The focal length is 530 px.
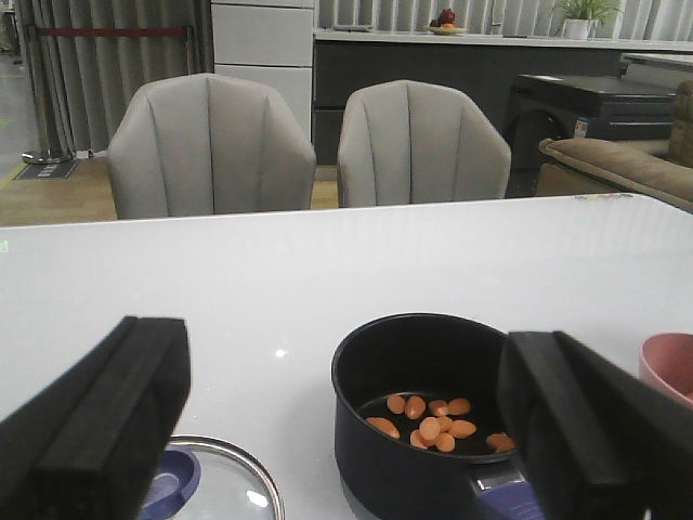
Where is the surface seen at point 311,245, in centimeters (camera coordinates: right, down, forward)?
(-5.5, 1.5, 81.2)

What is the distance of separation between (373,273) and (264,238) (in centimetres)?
19.3

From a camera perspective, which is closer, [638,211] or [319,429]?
[319,429]

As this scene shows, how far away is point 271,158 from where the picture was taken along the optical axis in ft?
4.16

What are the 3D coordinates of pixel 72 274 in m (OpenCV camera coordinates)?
(-0.356, 0.050, 0.692)

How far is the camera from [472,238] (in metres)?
0.86

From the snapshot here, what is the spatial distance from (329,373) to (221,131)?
2.909 feet

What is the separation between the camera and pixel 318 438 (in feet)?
1.48

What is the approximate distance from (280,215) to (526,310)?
17.49 inches

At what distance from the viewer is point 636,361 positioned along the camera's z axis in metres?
0.57

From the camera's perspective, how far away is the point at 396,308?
655mm

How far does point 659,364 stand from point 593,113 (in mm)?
1491

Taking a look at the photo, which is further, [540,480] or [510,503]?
[510,503]

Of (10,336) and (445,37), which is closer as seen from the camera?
(10,336)

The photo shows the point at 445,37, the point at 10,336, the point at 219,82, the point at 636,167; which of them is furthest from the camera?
the point at 445,37

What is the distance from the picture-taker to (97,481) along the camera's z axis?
2.73 inches

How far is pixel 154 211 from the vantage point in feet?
3.96

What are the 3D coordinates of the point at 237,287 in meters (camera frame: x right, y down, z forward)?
(-0.141, 0.066, 0.681)

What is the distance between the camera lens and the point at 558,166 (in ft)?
5.72

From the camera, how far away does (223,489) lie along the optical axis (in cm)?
40.1

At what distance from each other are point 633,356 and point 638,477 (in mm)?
586

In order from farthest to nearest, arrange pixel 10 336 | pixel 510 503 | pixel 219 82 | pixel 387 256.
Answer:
pixel 219 82, pixel 387 256, pixel 10 336, pixel 510 503

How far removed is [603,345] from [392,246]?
0.33 metres
